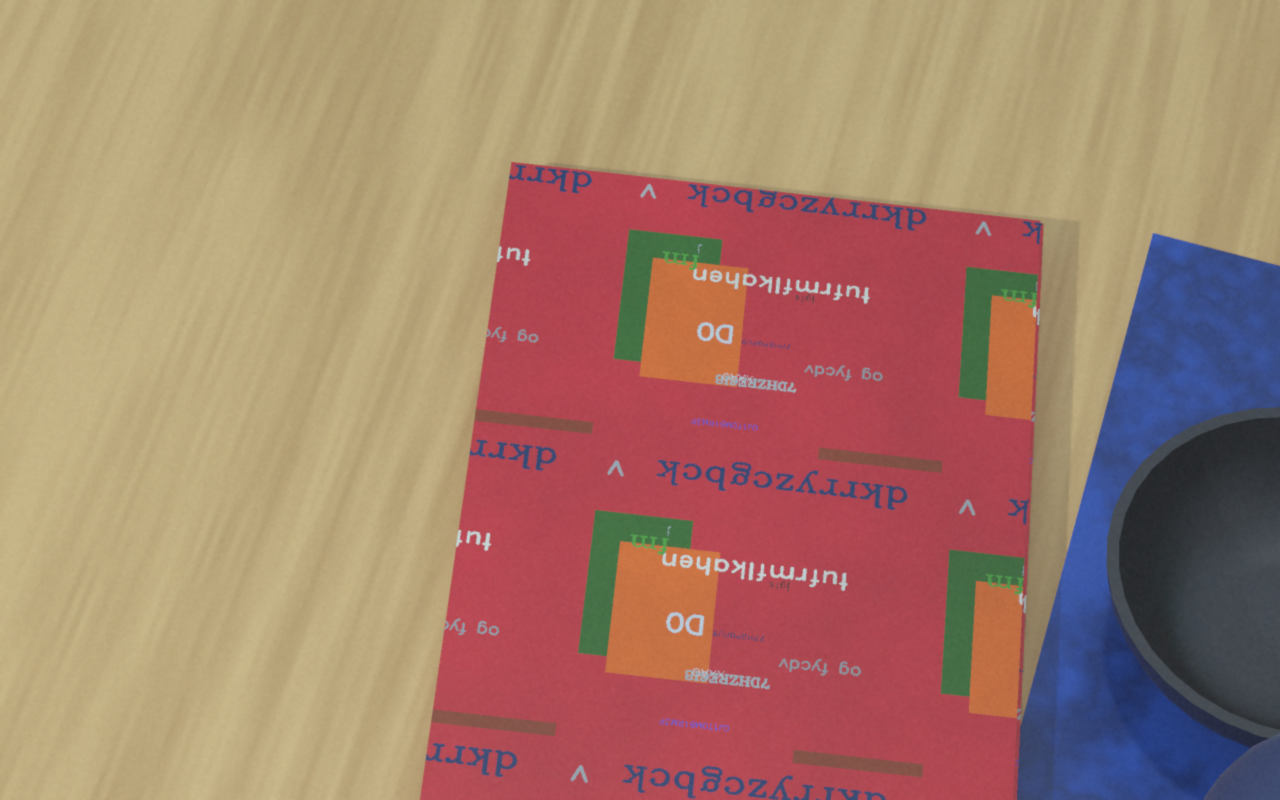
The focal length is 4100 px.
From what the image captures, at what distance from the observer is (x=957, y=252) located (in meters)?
1.067

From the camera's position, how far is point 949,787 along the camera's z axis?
3.198 feet

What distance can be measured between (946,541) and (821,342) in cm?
6.6

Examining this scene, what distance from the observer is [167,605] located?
100.2 centimetres

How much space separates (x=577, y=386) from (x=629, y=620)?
7.0 cm

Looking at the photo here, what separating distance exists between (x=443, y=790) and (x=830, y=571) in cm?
11.4

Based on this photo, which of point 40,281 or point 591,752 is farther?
point 40,281

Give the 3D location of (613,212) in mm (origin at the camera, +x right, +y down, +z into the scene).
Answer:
(-7, -49, 1067)

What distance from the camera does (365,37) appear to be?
1109 mm

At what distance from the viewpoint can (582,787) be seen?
0.969m

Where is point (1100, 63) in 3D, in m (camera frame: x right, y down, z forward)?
(0.126, -0.092, 1.120)

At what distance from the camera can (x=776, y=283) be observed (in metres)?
1.057

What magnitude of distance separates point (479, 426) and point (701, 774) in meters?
0.112

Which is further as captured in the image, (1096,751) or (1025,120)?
(1025,120)

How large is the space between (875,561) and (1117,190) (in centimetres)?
14.5

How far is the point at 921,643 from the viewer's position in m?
0.997

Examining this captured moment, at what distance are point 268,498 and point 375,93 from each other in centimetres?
13.3

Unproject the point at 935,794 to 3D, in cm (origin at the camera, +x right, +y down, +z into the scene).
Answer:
(7.0, 9.4, 97.3)

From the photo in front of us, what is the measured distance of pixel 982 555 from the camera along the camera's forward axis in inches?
39.88

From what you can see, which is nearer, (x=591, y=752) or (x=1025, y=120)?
(x=591, y=752)

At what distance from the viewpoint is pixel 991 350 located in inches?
41.31
